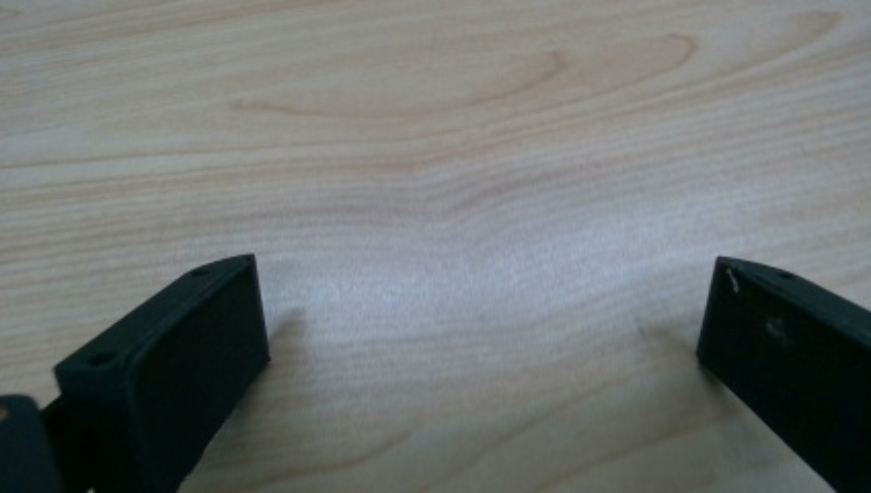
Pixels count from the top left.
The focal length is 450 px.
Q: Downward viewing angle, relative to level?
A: 64°
